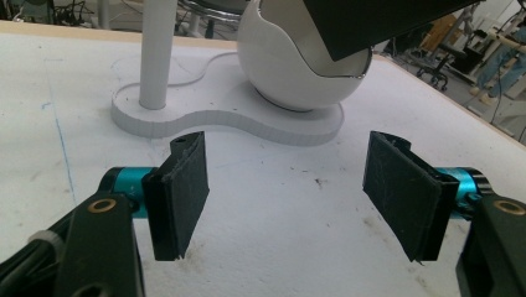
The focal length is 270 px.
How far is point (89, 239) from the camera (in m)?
0.056
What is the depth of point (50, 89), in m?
0.211
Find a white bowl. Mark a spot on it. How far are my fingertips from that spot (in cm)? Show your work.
Where the fingertips would meet: pixel (287, 163), depth ≈ 11.2 cm
White bowl: pixel (304, 82), depth ≈ 23.3 cm
Forward = object depth - fingertip depth = 23.3 - 11.2 = 12.1 cm
Right of the fingertips ≈ 2.6 cm
Down from the fingertips ≈ -6.3 cm
Straight-line distance = sqrt(forward^2 + right^2 + down^2) = sqrt(12.1^2 + 2.6^2 + (-6.3)^2) = 13.9 cm
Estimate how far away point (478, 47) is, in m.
3.570
